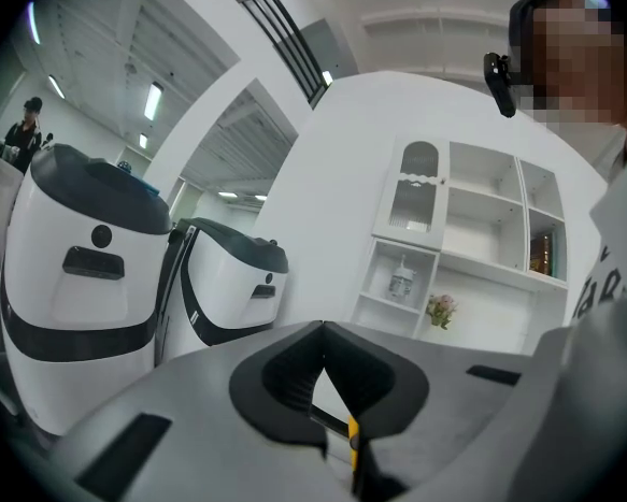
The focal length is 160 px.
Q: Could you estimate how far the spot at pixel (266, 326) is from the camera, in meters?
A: 0.841 meters
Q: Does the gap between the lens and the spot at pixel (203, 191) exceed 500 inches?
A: no
